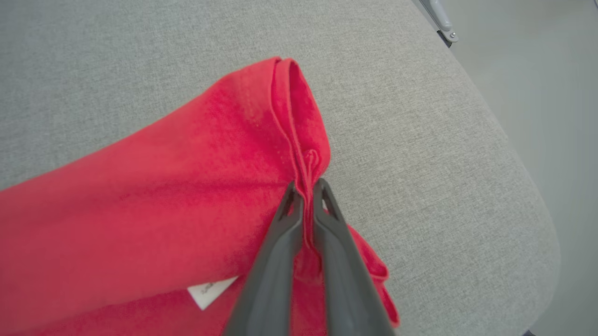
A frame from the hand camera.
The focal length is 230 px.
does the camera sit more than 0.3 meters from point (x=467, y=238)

No

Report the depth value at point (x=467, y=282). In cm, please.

16.5 centimeters

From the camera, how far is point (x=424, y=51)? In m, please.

0.234 meters

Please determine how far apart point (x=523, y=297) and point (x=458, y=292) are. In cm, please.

6.1 centimeters

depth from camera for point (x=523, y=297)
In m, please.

0.169 meters

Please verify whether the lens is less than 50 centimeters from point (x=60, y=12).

Yes

